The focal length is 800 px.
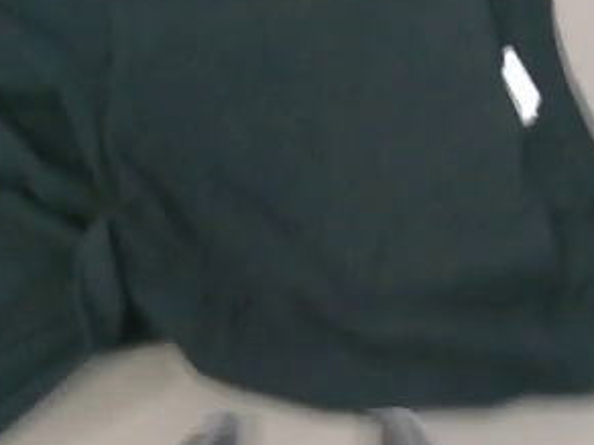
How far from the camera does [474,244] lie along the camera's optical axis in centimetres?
40.6

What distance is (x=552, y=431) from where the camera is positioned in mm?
389

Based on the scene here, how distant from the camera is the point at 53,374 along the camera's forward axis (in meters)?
0.374

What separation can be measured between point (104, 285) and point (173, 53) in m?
0.122

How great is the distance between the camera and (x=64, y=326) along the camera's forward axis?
1.250 feet

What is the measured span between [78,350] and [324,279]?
12.3 cm

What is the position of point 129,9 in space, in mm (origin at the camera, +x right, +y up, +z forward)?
(-85, 107, 424)

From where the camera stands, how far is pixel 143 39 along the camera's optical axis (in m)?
0.418

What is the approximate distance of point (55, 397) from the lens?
37.8 centimetres

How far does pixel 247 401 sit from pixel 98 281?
9.2cm

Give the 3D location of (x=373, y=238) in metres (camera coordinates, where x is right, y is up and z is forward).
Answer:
(0.038, -0.009, 0.399)

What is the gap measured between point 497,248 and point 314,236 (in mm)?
95

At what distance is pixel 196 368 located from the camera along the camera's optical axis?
1.251ft

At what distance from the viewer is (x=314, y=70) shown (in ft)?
1.371

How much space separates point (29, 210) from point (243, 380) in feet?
0.431

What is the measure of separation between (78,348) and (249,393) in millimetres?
84

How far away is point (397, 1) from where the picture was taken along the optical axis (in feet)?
1.420

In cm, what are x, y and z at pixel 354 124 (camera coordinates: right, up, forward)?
(3.0, 4.8, 41.1)
